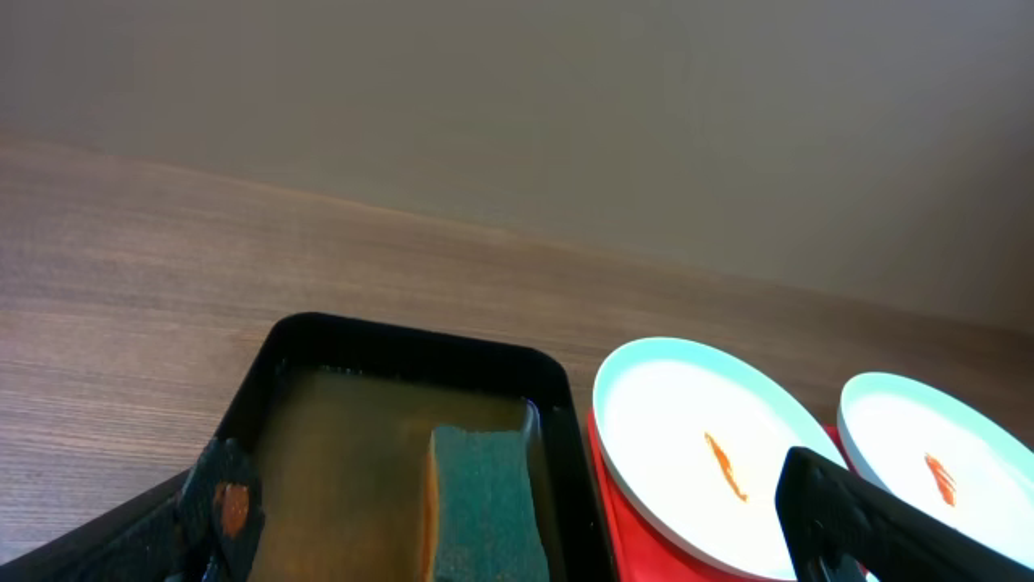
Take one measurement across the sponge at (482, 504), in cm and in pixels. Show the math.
Physical size ≈ 5.3 cm
Endpoints: (425, 504), (532, 504)
Size in the image = 532 - 425 = 107 px
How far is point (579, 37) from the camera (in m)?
0.529
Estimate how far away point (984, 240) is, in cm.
71.5
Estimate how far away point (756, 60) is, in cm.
55.9
